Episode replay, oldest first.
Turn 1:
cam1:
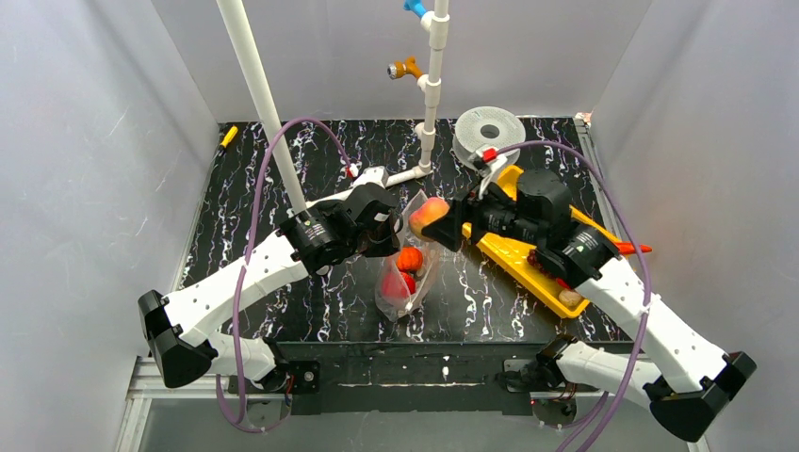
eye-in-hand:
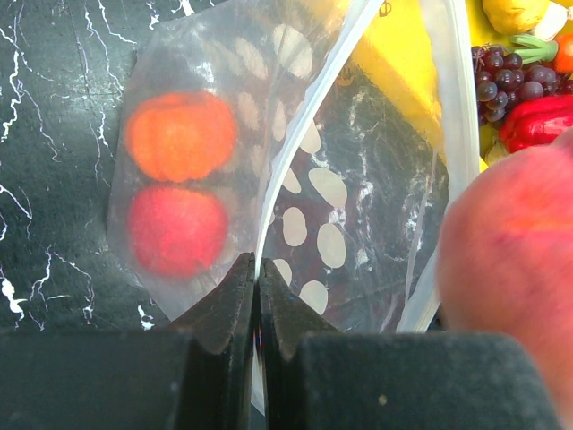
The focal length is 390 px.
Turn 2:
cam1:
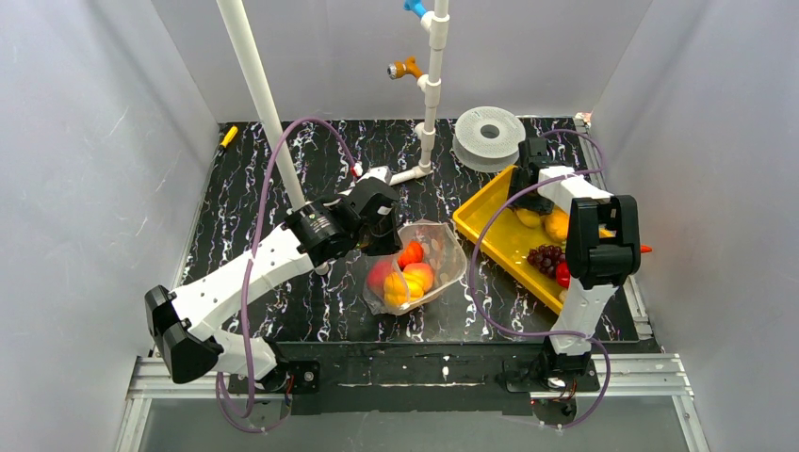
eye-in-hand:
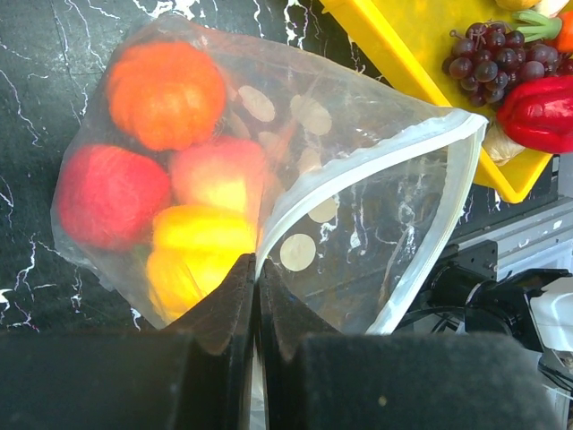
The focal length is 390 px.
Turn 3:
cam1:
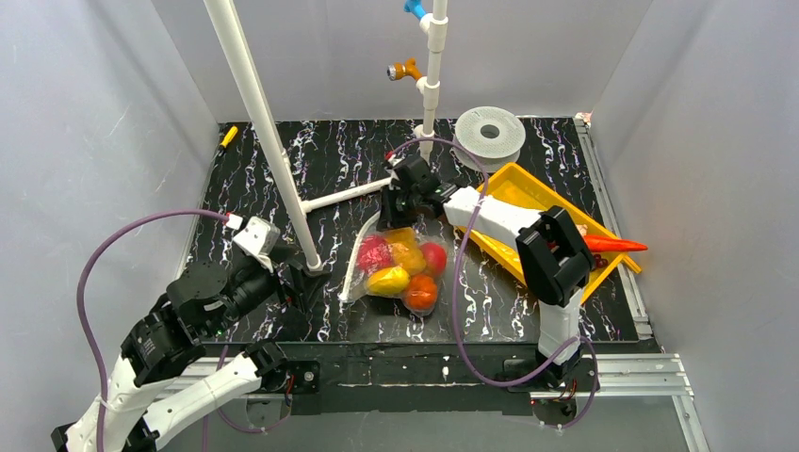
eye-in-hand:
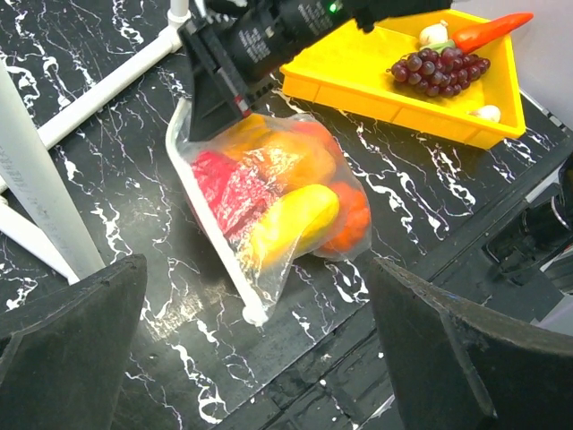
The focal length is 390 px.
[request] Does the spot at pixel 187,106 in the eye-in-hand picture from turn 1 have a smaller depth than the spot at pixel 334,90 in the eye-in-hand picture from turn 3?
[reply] yep
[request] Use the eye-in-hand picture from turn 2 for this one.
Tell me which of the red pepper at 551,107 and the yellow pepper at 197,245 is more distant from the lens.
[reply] red pepper
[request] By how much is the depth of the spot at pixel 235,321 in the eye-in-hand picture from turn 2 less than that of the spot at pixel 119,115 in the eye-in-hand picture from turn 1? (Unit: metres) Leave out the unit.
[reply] 0.229
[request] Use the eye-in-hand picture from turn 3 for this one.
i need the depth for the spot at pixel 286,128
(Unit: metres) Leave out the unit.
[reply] 0.420
